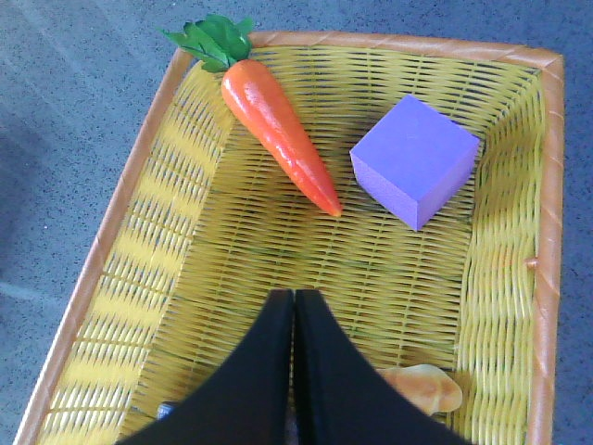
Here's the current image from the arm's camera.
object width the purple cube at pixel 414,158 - 7.7 centimeters
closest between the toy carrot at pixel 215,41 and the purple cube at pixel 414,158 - The purple cube
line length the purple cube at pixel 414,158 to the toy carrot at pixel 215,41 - 17.9 centimeters
